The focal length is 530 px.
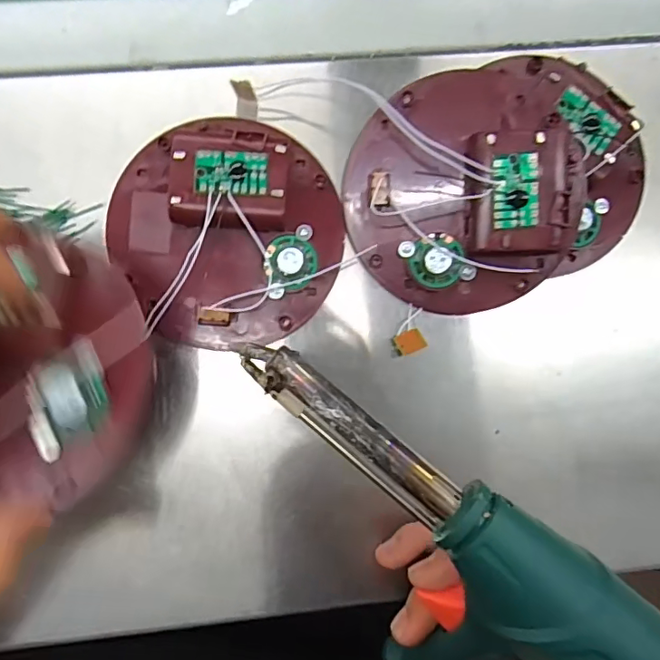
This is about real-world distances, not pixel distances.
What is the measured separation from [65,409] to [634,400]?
292mm

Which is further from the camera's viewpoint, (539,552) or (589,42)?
(589,42)

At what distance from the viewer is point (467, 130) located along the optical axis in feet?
0.912

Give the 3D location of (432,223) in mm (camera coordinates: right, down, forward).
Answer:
(55, -57, 287)

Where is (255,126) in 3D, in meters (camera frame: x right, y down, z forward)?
(-0.040, -0.108, 0.283)

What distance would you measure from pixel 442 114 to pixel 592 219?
3.89 inches

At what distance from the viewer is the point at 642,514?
0.958 feet

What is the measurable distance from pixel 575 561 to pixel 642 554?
5.64 inches

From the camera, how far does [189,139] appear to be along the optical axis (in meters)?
0.271

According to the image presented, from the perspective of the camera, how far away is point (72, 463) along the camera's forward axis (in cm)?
21.3

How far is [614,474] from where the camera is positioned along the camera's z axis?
0.972ft

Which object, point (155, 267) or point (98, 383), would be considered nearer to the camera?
point (98, 383)

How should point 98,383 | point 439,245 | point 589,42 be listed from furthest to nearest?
1. point 589,42
2. point 439,245
3. point 98,383

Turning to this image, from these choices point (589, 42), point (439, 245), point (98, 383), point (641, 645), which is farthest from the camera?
point (589, 42)

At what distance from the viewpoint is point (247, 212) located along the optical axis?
266 millimetres

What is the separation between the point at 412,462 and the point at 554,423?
168mm

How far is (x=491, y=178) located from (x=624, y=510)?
194 mm

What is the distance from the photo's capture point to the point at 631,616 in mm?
172

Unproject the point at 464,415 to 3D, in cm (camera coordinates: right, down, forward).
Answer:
(9.0, 5.7, 35.8)

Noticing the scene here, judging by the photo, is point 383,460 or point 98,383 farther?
point 98,383

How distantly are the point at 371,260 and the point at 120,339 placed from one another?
0.446 ft

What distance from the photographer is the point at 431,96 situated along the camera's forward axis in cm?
27.7

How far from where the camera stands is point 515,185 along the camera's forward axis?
0.263 meters
